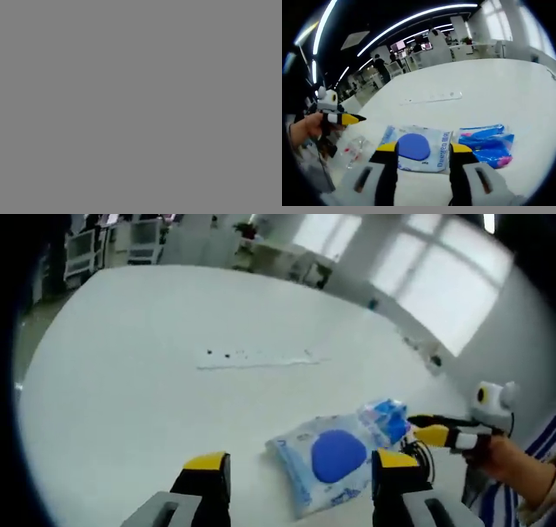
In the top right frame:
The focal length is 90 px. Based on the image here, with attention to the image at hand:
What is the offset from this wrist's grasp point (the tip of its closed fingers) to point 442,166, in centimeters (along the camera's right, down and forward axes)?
(2.9, 7.1, 2.1)

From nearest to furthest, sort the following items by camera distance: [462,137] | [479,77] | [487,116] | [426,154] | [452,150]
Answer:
[452,150], [462,137], [426,154], [487,116], [479,77]

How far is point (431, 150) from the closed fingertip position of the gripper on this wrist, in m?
0.084

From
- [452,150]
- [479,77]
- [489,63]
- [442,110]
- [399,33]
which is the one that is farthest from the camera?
[399,33]

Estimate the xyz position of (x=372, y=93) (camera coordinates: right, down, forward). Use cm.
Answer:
(-251.6, -54.5, 393.3)

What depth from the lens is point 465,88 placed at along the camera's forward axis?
360 mm

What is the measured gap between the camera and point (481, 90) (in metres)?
0.311

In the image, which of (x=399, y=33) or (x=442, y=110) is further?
(x=399, y=33)

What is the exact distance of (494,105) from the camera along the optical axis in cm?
23.1

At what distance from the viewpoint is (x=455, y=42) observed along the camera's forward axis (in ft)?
13.606

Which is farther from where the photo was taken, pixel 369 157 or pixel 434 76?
pixel 434 76

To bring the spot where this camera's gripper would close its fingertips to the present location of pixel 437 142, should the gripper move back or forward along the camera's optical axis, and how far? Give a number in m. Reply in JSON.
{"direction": "forward", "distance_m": 0.076}

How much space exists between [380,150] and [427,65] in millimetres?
1251

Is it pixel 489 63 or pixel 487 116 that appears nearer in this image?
pixel 487 116

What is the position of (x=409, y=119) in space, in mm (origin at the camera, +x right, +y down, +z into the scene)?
(-52, 55, 329)

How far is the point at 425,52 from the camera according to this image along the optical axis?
3.576ft

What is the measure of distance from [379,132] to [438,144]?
0.249 m

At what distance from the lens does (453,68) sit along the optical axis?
619mm

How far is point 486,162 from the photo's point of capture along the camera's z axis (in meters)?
0.115

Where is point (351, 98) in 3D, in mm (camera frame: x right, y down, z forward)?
(-1588, -130, 1536)

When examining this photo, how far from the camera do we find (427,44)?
2.617 meters

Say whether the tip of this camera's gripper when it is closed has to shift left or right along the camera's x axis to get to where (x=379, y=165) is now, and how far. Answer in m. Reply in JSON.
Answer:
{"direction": "left", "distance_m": 0.050}

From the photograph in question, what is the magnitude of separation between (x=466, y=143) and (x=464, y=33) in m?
5.835

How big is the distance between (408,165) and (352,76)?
6.198 meters

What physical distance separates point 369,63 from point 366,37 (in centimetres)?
222.8

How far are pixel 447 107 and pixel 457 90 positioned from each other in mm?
114

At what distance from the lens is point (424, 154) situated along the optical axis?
18.9 cm
